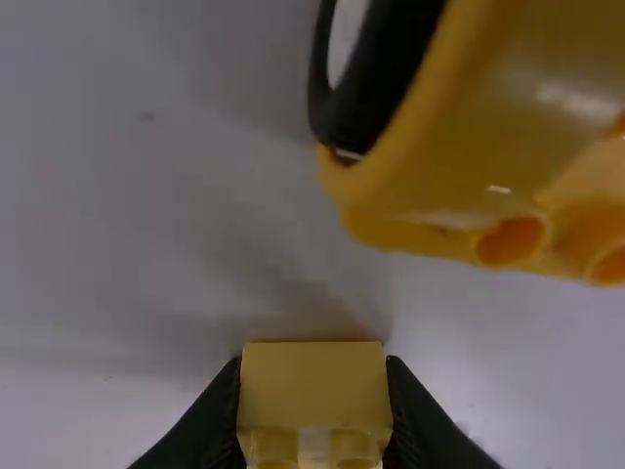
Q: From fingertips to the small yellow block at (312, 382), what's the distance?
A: Around 15 mm.
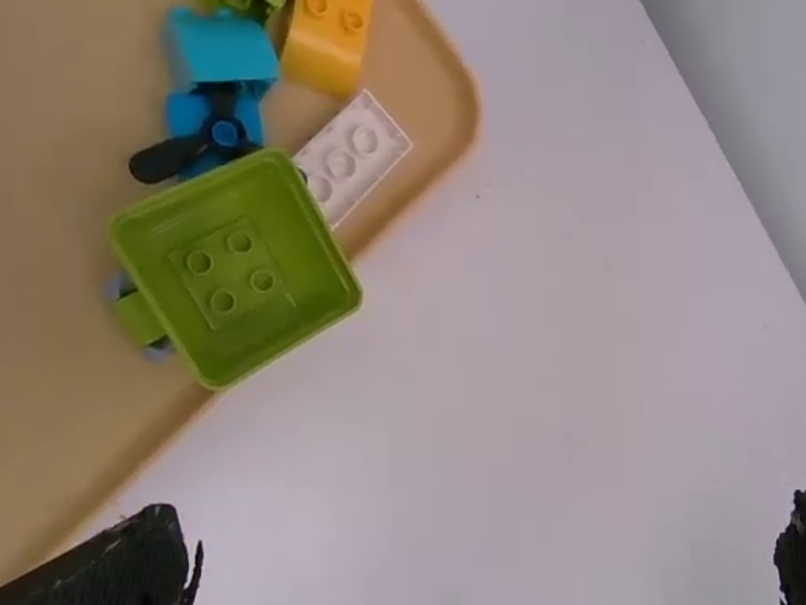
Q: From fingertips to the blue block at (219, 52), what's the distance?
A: Around 205 mm.
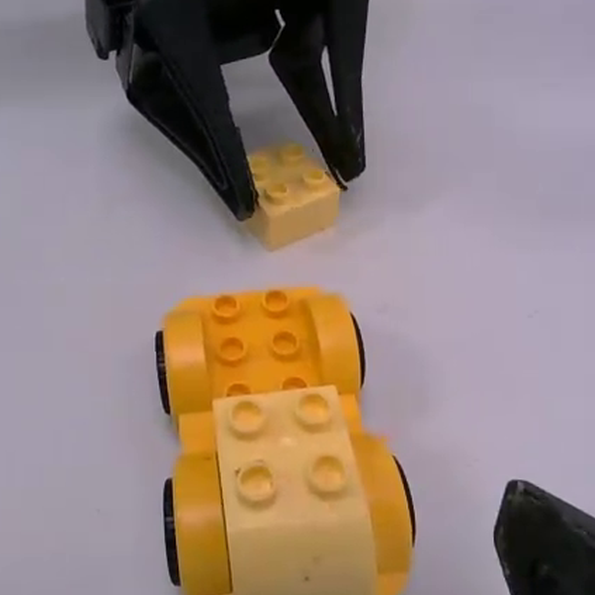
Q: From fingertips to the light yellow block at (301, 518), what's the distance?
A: Around 32 mm.
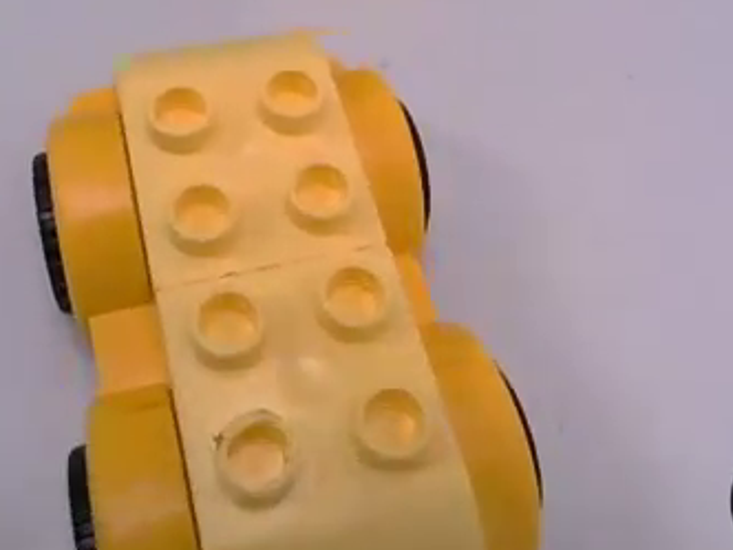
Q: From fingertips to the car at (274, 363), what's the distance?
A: Around 15 mm.
